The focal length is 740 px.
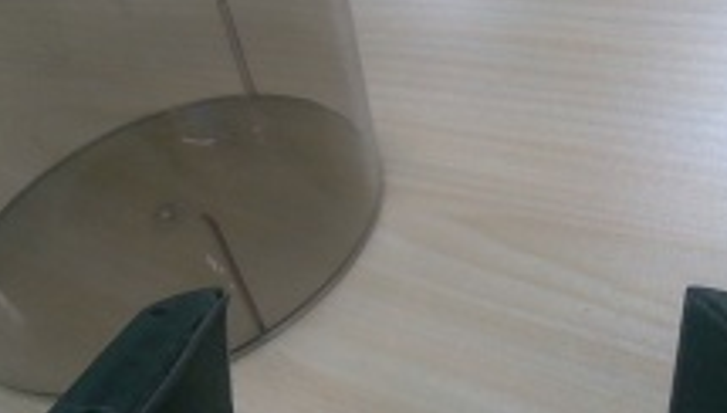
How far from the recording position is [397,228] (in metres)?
0.218

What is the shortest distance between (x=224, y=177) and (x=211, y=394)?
8.6 cm

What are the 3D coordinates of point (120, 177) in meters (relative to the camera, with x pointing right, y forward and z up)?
(-0.050, 0.155, 0.006)

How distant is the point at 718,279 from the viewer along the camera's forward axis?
0.578 ft

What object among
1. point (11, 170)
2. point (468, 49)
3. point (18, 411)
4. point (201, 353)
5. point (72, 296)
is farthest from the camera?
point (468, 49)

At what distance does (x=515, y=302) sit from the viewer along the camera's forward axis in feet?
0.608

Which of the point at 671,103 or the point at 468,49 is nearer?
the point at 671,103

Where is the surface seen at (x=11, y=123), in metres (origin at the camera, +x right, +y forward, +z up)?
(-0.066, 0.143, 0.015)

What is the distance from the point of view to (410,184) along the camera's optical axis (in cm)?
23.2

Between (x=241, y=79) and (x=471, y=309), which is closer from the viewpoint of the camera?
(x=241, y=79)

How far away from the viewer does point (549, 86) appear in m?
0.256

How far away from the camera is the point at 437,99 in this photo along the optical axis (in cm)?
26.6

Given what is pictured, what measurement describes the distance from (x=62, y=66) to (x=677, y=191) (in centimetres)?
15.8

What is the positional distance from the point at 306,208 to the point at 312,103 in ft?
0.086

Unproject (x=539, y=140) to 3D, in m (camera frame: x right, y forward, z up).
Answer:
(0.056, 0.234, 0.020)

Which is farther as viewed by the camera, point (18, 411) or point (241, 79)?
point (18, 411)

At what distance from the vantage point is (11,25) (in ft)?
0.439

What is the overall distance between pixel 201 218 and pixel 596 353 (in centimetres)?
9.6

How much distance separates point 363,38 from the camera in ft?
1.031

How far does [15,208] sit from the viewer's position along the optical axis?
0.502 feet

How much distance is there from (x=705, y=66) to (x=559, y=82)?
0.047 metres

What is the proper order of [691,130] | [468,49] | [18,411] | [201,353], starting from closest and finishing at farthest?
[201,353]
[18,411]
[691,130]
[468,49]
